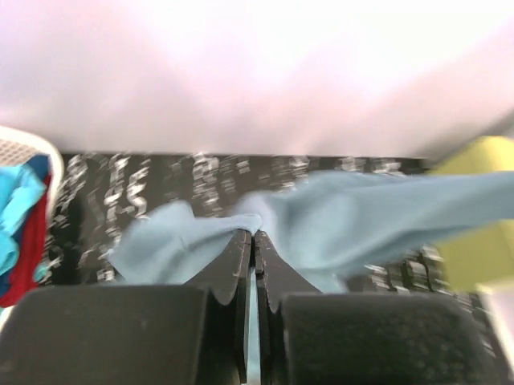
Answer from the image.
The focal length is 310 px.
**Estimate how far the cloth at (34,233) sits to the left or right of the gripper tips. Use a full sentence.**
The sideways correction needed to align the end effector with the cloth at (34,233) is 29.6 cm left.

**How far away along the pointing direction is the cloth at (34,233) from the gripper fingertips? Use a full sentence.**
Moving straight along its axis, the tool tip reaches the level of the cloth at (34,233) after 14.5 cm.

